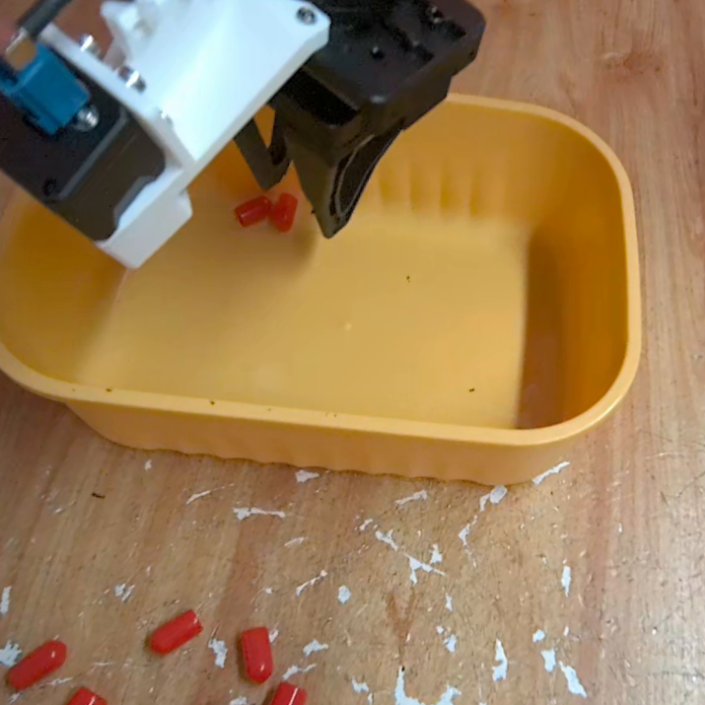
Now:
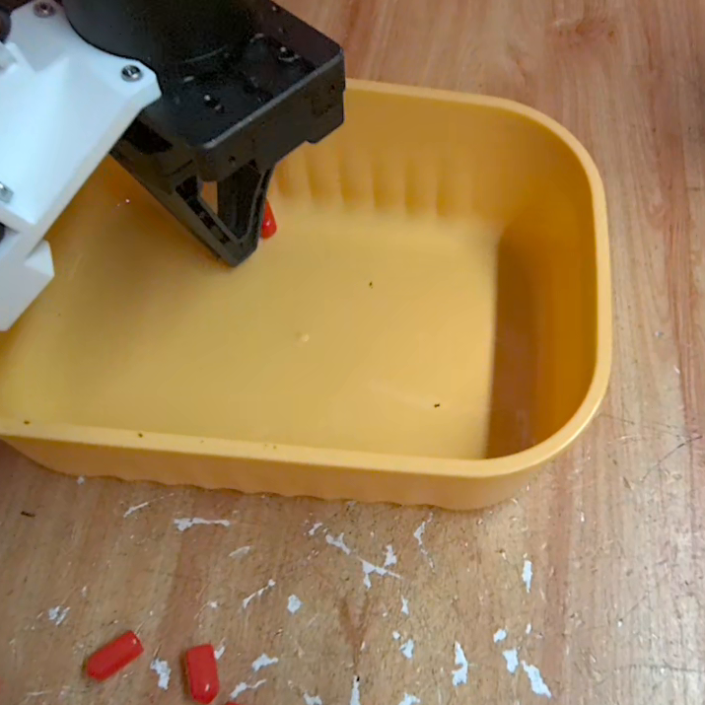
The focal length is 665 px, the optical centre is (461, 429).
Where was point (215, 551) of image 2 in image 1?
[271, 541]
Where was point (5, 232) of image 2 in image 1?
moved
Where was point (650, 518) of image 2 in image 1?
[685, 532]
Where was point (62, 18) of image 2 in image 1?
moved
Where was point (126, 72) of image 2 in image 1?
moved
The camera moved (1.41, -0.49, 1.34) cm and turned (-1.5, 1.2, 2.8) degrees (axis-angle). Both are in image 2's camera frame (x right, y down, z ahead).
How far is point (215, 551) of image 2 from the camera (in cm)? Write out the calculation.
In image 1: (271, 541)
Lens distortion: small, but non-square pixels can throw off triangulation
Depth ≈ 25.7 cm
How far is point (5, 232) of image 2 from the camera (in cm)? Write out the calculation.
In image 1: it moved, so can't triangulate
Depth ≈ 19.6 cm
